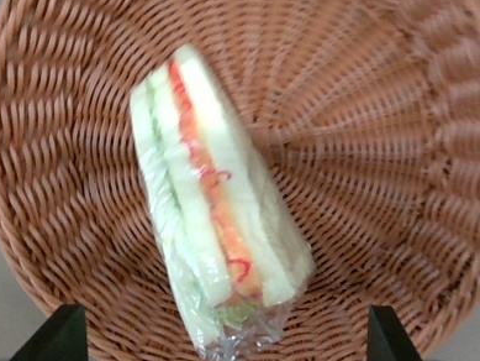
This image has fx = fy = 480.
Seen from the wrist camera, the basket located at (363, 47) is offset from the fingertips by 6.9 cm right.
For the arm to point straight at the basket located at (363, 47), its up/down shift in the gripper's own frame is 9.7 cm up.
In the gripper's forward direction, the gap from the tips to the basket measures 12.9 cm.
